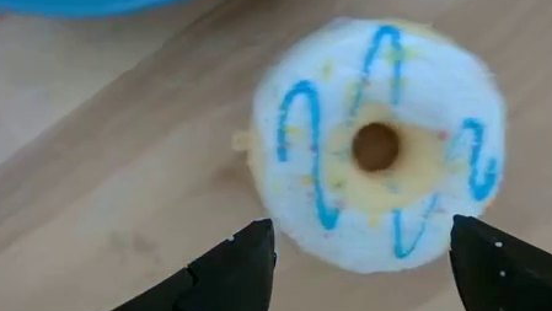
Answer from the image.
**So how far away from us is the spot at (208, 159) in this picture? Reply in plain English.**
0.159 m from the camera.

**Could you check which is nearer to the camera, the spot at (355, 197) or the spot at (103, 177)? Reply in plain English.**
Looks like the spot at (355, 197).

**Is the separation between the spot at (546, 22) and the camera under 0.1 m? (Y/N)**
N

**Depth reading at the spot at (41, 63)? Reply in plain English.**
I'd say 0.153 m.

**Please tell me the depth of the spot at (148, 213) as seen from the camera. Reply in plain English.**
Its depth is about 0.167 m.

**What is the distance between the spot at (355, 197) and the spot at (103, 177), measured point to point? Reply in plain English.**
Around 0.101 m.

**Need depth of the spot at (52, 196) from the camera. Reply in plain English.**
That's 0.168 m.

**Distance of the spot at (546, 22) relative to the spot at (148, 213)? Reply in plain English.**
About 0.172 m, straight-line.

